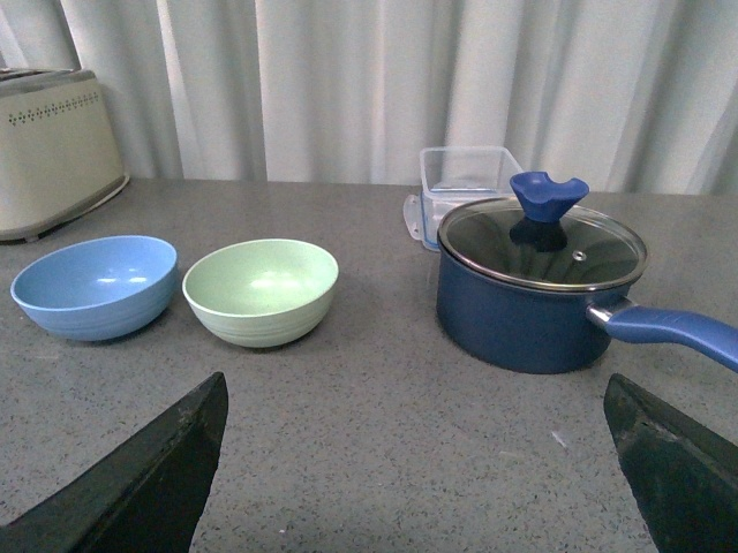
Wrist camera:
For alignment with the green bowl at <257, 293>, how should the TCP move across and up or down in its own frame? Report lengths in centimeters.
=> 12.1 cm left; 17.0 cm down
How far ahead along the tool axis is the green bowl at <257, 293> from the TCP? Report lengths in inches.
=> around 12.4 in
